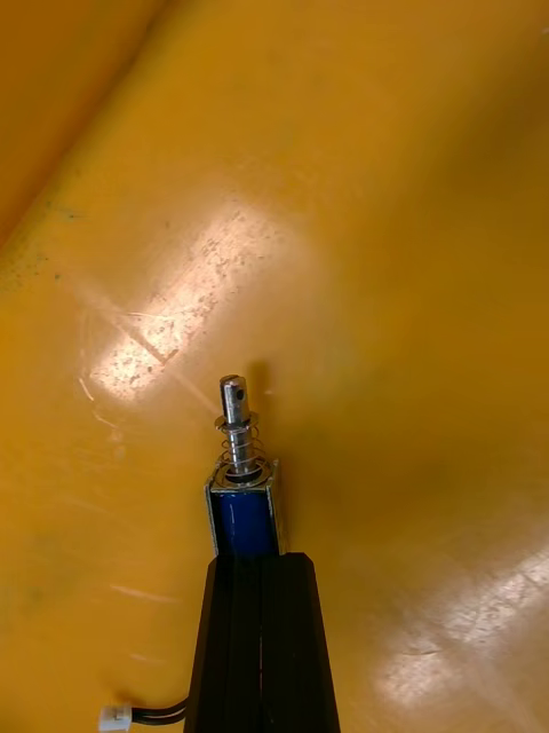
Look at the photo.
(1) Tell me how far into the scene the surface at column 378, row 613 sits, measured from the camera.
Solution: Around 11.1cm.
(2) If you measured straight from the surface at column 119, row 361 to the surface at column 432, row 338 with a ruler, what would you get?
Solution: Around 7.4cm.
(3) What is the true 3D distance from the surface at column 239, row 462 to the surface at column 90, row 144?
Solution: Around 7.9cm.
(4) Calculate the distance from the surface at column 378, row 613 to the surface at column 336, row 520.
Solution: Around 2.7cm.
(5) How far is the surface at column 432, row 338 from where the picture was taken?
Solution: Around 9.6cm.
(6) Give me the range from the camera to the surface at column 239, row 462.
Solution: Around 9.7cm.
